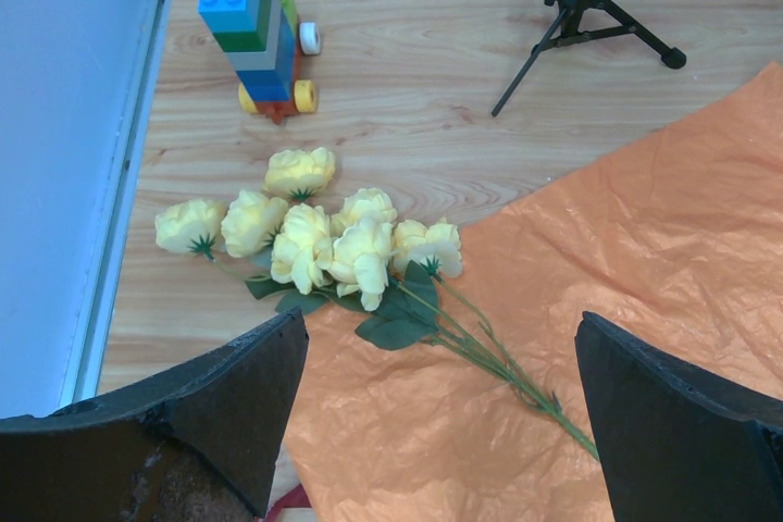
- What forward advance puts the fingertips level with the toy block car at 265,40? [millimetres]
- About 265 millimetres
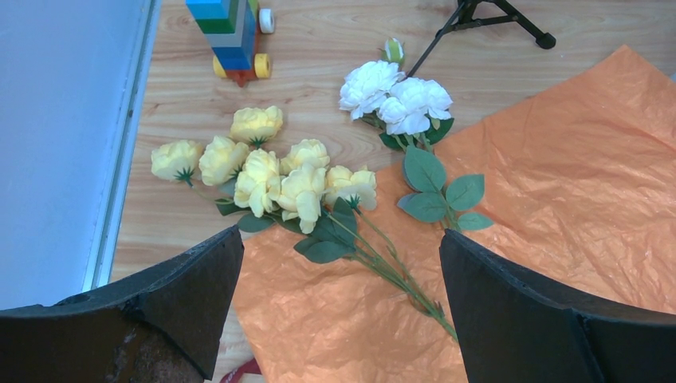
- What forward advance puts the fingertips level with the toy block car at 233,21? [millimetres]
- About 253 millimetres
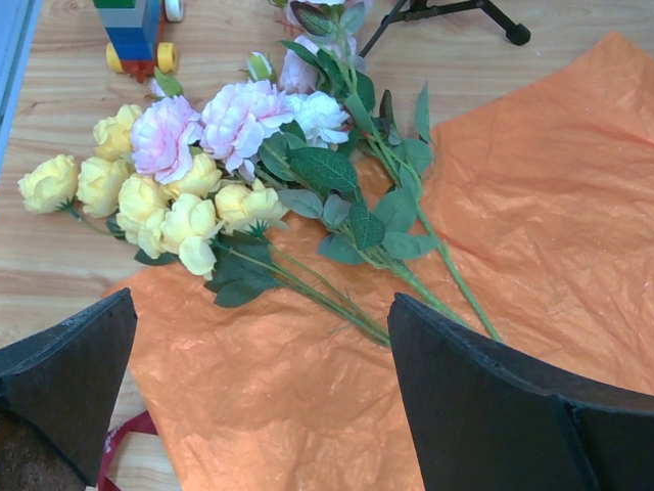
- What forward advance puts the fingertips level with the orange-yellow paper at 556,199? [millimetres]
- About 188 millimetres
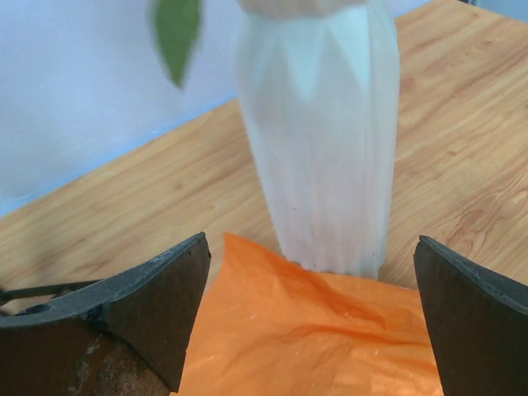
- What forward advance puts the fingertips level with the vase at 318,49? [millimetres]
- About 52 millimetres
